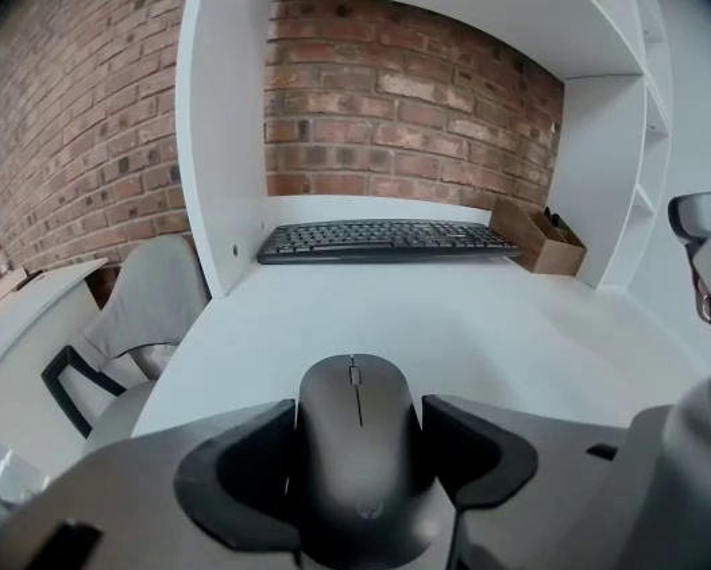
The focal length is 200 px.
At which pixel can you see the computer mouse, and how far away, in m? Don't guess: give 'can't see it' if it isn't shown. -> (356, 484), 0.054m
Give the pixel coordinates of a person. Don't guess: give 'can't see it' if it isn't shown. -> can't see it
